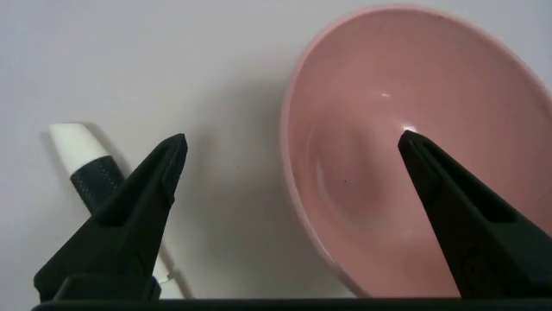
> The bowl @ (405, 199) and the spot at (340, 85): distance?
89 millimeters.
> If you measured from the camera, would the spot at (340, 85) or the spot at (164, 28) be closer?
The spot at (340, 85).
> Tell me the distance from the viewpoint to the bowl @ (405, 199).
190 millimeters.
> distance the spot at (447, 93) and the spot at (193, 190)
171 millimeters.
> Distance of the spot at (193, 190) from camera < 300 millimeters? Answer yes or no.
Yes.
> Please identify which of the spot at (447, 93) and the spot at (517, 174) is nearest the camera.
The spot at (517, 174).
> Say the depth of the spot at (99, 103).
187 millimeters.
